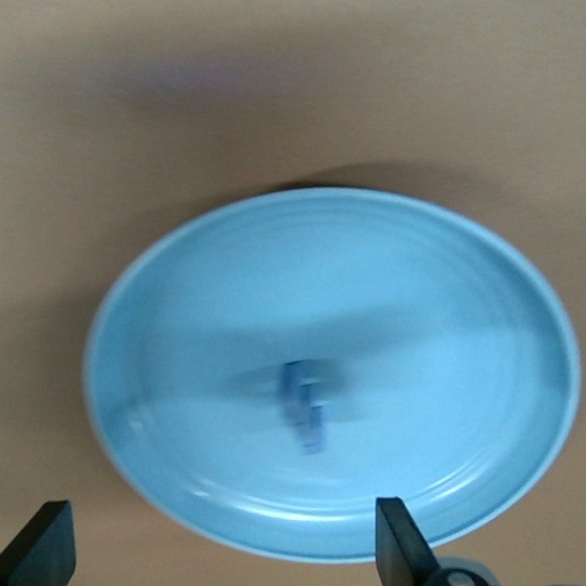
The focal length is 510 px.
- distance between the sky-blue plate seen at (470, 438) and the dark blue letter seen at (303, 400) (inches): 3
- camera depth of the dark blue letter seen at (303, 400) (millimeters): 229
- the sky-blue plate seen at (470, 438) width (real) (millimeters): 190
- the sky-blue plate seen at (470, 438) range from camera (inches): 9
